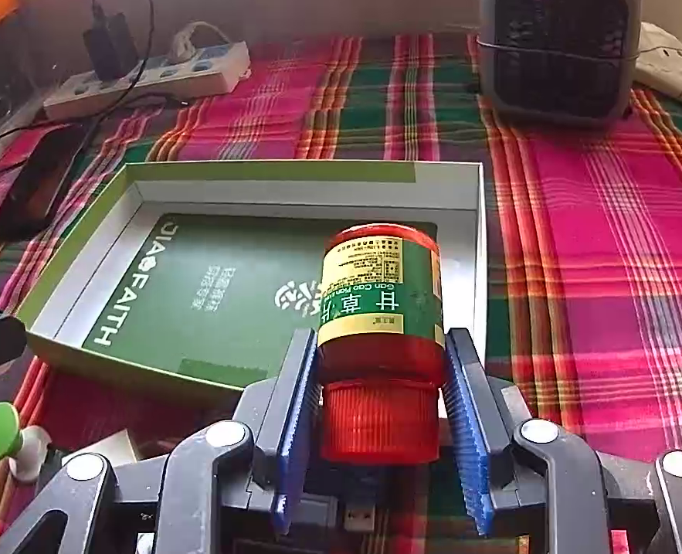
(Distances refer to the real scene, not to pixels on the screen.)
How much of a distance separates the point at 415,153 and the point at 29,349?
294mm

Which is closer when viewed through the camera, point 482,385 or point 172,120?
point 482,385

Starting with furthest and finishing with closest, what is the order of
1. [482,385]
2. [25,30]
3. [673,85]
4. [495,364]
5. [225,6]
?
[25,30] > [225,6] > [673,85] > [495,364] > [482,385]

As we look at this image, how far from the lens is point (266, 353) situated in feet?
0.758

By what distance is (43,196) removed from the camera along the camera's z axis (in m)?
0.347

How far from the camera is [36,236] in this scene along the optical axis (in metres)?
0.326

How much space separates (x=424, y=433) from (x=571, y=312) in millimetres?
158

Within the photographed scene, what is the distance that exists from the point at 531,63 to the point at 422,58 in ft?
0.524

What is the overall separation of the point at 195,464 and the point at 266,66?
466 mm

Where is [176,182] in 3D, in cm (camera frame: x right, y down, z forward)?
(-11.3, -6.2, 30.7)

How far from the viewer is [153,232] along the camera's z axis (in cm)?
30.4

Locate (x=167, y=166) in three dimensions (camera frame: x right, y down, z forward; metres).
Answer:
(-0.117, -0.072, 0.299)

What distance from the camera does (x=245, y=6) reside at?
0.471 meters

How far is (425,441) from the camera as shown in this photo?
97 mm

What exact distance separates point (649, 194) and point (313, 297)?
0.226 metres

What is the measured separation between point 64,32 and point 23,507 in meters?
0.601

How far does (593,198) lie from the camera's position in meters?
0.269

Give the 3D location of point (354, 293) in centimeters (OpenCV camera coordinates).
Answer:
(0.3, 0.4, 10.9)

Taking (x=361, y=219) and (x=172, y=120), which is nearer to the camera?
(x=361, y=219)

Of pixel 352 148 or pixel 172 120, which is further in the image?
pixel 172 120

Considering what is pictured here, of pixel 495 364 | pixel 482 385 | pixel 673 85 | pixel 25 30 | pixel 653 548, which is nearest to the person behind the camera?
pixel 653 548

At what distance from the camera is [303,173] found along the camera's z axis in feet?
0.906

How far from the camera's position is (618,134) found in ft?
1.015
